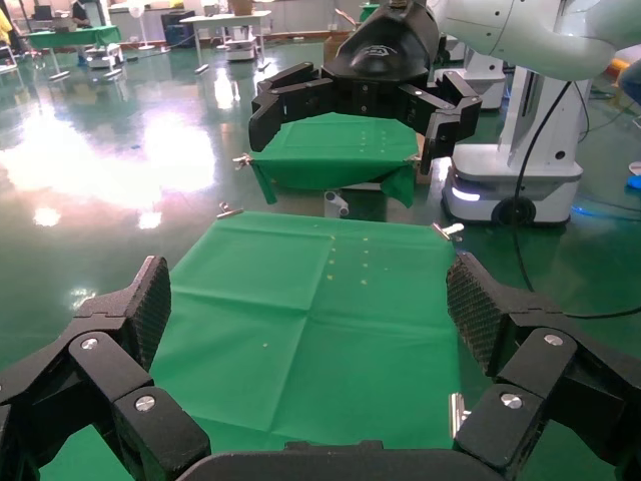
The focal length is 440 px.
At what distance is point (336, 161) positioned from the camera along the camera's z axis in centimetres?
158.7

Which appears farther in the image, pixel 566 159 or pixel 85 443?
pixel 566 159

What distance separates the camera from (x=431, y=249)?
3.462 ft

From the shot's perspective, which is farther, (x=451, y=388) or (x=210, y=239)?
(x=210, y=239)

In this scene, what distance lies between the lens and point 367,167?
1.595m

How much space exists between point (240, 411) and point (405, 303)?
0.393 metres

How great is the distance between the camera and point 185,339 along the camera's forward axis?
0.777m

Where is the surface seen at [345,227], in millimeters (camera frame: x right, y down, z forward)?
(60, -32, 1131)

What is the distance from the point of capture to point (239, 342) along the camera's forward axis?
0.778 metres

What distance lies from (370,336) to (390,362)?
0.219ft

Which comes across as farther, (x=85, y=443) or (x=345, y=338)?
(x=345, y=338)

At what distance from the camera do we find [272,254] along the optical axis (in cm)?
102.1

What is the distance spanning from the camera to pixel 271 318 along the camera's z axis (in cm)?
83.2

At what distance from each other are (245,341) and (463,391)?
0.373 m

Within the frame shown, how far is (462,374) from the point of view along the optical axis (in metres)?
0.751

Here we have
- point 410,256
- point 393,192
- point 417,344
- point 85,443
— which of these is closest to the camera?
point 85,443

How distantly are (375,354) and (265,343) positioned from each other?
19.3 centimetres

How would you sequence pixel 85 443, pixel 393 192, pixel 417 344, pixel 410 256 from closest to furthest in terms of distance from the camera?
pixel 85 443 → pixel 417 344 → pixel 410 256 → pixel 393 192

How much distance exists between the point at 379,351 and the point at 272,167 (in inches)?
39.38

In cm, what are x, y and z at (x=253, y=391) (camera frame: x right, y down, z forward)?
(-10.7, 24.1, 68.5)

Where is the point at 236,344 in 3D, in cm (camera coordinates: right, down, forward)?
(-15.1, 18.7, 77.1)

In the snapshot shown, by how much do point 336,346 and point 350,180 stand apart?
3.097 feet

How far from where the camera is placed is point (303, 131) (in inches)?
71.32
